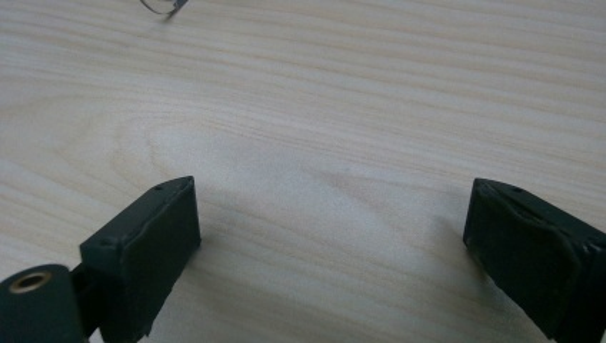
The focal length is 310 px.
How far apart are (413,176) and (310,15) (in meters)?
0.098

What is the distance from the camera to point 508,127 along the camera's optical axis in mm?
121

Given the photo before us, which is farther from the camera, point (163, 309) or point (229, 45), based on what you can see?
point (229, 45)

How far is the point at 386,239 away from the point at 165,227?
6.7 centimetres

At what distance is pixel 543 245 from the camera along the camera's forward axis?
0.063 metres

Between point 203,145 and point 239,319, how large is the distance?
0.207 feet

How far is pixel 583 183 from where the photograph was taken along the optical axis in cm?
10.9

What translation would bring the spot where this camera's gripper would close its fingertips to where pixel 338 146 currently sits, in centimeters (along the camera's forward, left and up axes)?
(0.5, -0.5, 1.6)

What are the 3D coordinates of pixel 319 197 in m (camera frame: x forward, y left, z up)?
(0.108, -0.006, -0.009)

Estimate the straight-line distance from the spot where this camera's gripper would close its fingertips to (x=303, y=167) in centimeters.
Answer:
1.1

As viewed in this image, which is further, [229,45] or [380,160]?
[229,45]

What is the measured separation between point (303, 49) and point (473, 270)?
112mm

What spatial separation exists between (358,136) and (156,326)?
9.1 centimetres

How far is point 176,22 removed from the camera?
15.3 centimetres

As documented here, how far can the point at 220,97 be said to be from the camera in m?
0.129

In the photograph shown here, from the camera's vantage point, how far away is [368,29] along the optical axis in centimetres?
14.9

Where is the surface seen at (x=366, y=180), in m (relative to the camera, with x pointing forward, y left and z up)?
(0.111, -0.023, -0.003)

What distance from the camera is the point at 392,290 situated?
0.093 m

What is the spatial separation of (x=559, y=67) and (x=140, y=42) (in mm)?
190

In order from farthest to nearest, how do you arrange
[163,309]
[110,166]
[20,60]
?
[20,60] → [110,166] → [163,309]

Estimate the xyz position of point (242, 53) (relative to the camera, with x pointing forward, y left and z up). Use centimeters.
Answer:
(14.2, 2.8, 5.4)

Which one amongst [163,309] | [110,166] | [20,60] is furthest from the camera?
[20,60]

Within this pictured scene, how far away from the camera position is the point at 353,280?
0.310 feet

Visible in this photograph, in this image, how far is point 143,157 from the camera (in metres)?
0.116

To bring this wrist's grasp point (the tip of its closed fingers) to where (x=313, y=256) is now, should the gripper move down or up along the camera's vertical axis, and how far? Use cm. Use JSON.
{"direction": "down", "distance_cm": 2.0}

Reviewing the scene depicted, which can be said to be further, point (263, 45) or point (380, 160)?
point (263, 45)

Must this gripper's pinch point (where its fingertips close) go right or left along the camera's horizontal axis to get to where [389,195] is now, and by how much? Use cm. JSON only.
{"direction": "right", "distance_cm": 2.1}
